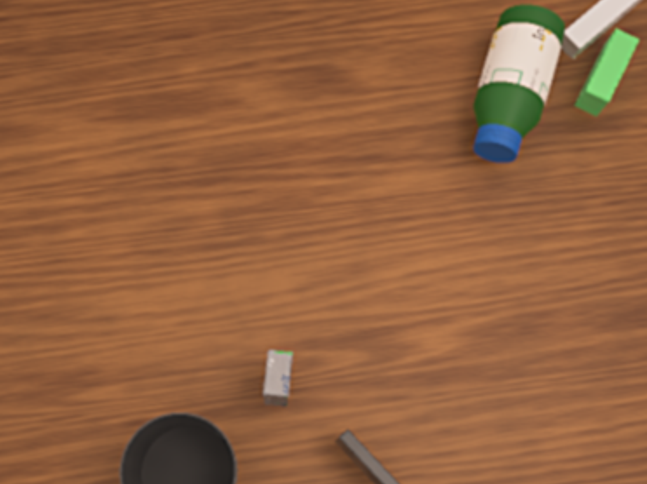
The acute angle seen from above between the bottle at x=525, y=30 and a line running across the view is 73°.
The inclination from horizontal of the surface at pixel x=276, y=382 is 0°.
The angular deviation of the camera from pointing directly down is 17°.
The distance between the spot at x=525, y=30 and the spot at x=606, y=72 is 0.068 m.
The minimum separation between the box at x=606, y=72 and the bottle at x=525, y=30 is 0.025 m.
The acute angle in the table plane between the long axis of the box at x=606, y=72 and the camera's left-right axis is 63°.
